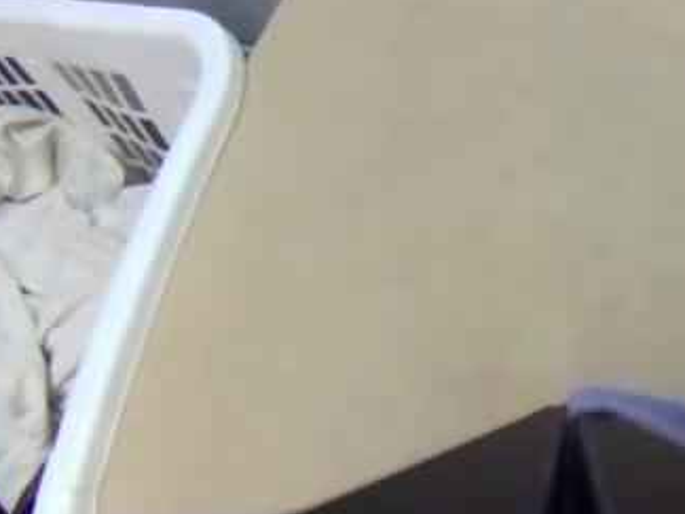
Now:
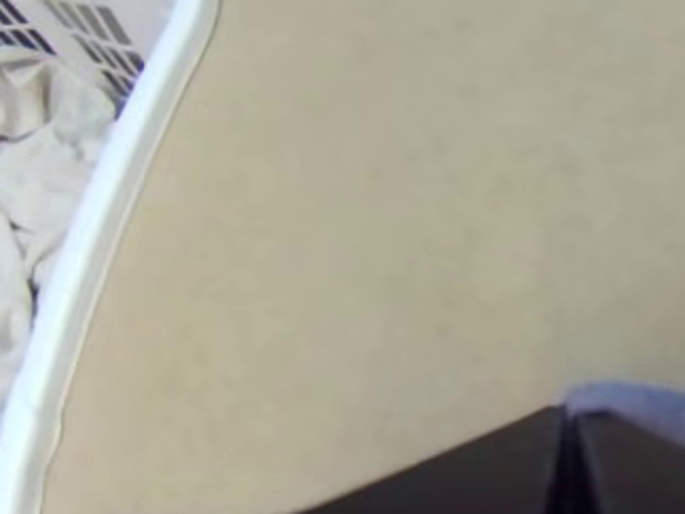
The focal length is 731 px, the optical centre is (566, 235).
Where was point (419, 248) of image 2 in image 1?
[454, 314]
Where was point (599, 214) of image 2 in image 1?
[623, 277]
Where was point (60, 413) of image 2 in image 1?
[99, 476]
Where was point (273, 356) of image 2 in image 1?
[315, 419]
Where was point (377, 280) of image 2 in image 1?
[414, 344]
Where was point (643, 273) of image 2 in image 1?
[667, 332]
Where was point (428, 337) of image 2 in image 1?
[466, 398]
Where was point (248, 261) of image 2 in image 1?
[286, 327]
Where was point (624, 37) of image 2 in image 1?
[638, 106]
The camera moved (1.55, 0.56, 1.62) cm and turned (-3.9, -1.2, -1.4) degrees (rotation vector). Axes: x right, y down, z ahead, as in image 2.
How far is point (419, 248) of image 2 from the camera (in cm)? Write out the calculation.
Match in image 1: (454, 314)
Lens distortion: small
Corrected for the turn = (454, 314) rotated by (3.9, 1.2, 1.4) degrees = (469, 261)
Shift in x = 469 − 419 = 50 px
Pixels from centre = 469 − 566 = -97 px
Depth = (focal length × move right − pixels from centre × move ahead) / shift = (731 × 1.55 − (-97) × 1.62) / 50 = (1133.05 − (-157.14)) / 50 = 1290.19 / 50 = 25.8 cm
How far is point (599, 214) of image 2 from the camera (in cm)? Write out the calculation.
Match in image 1: (623, 277)
Lens distortion: small
Corrected for the turn = (623, 277) rotated by (3.9, 1.2, 1.4) degrees = (638, 229)
Shift in x = 638 − 599 = 39 px
Pixels from centre = 638 − 566 = 72 px
Depth = (focal length × move right − pixels from centre × move ahead) / shift = (731 × 1.55 − 72 × 1.62) / 39 = (1133.05 − 116.64) / 39 = 1016.41 / 39 = 26.1 cm
